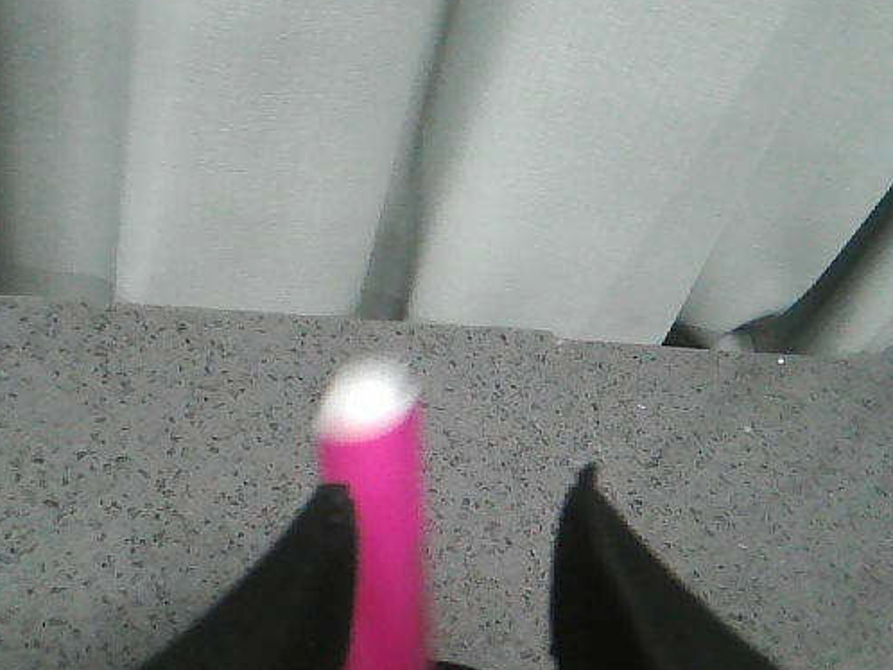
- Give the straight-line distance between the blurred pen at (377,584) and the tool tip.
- 3.0 cm.
